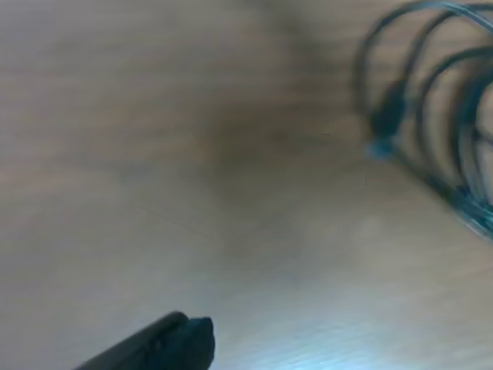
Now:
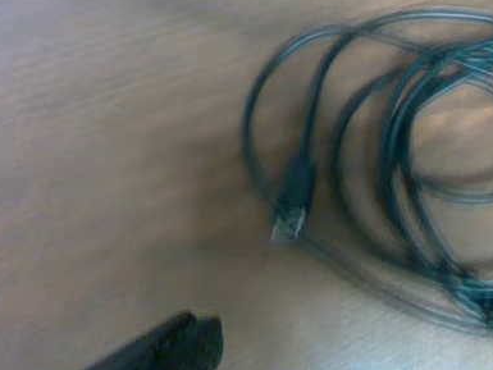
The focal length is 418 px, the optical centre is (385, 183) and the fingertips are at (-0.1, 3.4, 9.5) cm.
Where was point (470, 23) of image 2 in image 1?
out of view
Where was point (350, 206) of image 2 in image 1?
[425, 141]
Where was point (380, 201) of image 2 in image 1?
[449, 144]
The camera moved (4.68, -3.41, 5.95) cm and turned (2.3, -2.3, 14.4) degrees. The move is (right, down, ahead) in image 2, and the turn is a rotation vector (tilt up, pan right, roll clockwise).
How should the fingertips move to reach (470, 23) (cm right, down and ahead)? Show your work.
Match in image 1: out of view, so can't triangulate
Estimated depth ~ 24.1 cm
Right of the camera = (x - centre x) * depth / focal length = (470 - 385) * 24.1 / 418 = 4.9 cm
Down from the camera = (y - centre y) * depth / focal length = (23 - 183) * 24.1 / 418 = -9.2 cm
Offset = (right, down, depth) - fingertips = (4.9, -9.2, 24.1) - (-0.1, 3.4, 9.5) = (5.0, -12.6, 14.6) cm
If I closed now, would that point be between the fingertips? no
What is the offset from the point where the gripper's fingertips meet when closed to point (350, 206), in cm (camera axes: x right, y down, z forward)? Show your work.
Match in image 1: (425, 141)
Lens distortion: small
With the camera's turn undone = (425, 141) rotated by (-2.3, 2.3, -14.4) degrees = (432, 147)
Parallax in x = 432 - 350 = 82 px
Pixels from centre = 432 - 385 = 47 px
Depth = (focal length * move right - pixels from centre * move ahead) / parallax = (418 * 4.68 - 47 * 5.95) / 82 = (1956.24 - 279.65) / 82 = 1676.59 / 82 = 20.4 cm
Right of the camera = (x - centre x) * depth / focal length = (350 - 385) * 20.4 / 418 = -1.7 cm
Down from the camera = (y - centre y) * depth / focal length = (206 - 183) * 20.4 / 418 = 1.1 cm
Offset = (right, down, depth) - fingertips = (-1.7, 1.1, 20.4) - (-0.1, 3.4, 9.5) = (-1.6, -2.3, 10.9) cm
If I closed now, would that point be between the fingertips? no
